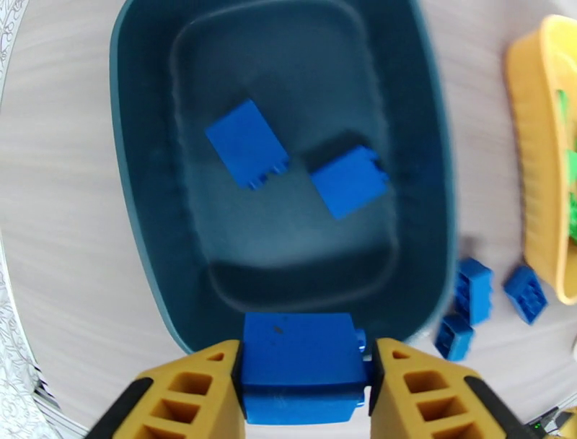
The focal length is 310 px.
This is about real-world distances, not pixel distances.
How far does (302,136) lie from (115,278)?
18.0 centimetres

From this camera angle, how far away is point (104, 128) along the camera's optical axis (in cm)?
18.1

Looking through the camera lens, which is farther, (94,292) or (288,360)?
(94,292)

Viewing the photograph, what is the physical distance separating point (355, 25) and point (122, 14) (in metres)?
0.148

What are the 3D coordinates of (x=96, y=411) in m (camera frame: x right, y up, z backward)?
(-0.247, -0.240, -0.239)

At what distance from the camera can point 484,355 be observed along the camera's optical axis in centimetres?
24.7

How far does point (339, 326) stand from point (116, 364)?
9.99 inches

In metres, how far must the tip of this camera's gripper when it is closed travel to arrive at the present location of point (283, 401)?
0.020

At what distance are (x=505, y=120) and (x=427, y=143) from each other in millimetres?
120

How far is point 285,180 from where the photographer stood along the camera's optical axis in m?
0.195

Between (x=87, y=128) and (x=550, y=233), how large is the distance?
367 millimetres

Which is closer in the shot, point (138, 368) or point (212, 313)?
point (212, 313)

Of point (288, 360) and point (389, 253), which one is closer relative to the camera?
point (288, 360)

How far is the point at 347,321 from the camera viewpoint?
9.3cm

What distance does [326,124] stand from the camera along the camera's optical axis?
188 mm

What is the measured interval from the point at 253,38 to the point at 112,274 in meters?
0.205

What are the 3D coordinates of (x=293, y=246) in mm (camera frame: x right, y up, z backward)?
(-2, -21, -205)

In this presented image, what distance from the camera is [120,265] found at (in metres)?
0.203

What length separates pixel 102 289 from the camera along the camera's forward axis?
20.7 cm

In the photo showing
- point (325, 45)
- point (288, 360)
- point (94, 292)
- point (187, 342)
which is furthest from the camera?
point (94, 292)

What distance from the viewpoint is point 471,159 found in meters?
0.201

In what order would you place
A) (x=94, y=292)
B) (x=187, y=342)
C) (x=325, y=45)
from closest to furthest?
(x=187, y=342) → (x=325, y=45) → (x=94, y=292)

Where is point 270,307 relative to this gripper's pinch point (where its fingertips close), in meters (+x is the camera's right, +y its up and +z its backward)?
(-0.022, -0.018, -0.121)

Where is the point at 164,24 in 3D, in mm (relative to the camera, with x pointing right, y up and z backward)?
(-82, 118, -145)

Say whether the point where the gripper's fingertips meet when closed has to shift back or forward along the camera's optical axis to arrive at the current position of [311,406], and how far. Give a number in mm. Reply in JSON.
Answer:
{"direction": "back", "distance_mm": 17}

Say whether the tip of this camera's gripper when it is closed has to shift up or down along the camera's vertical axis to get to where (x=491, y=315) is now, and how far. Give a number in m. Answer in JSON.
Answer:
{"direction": "down", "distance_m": 0.048}

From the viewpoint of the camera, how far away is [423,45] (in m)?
0.123
